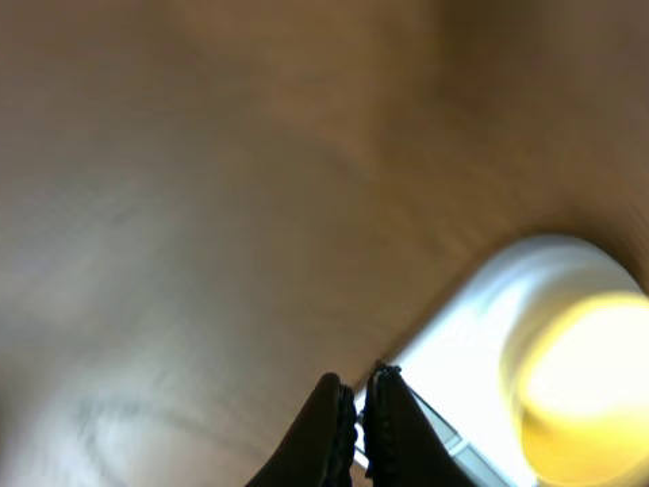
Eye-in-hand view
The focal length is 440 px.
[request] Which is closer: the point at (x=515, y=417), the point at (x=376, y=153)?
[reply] The point at (x=515, y=417).
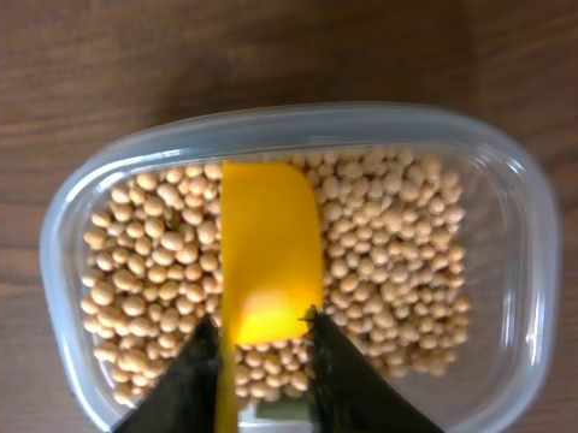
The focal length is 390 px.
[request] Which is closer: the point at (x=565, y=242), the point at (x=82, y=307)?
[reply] The point at (x=82, y=307).
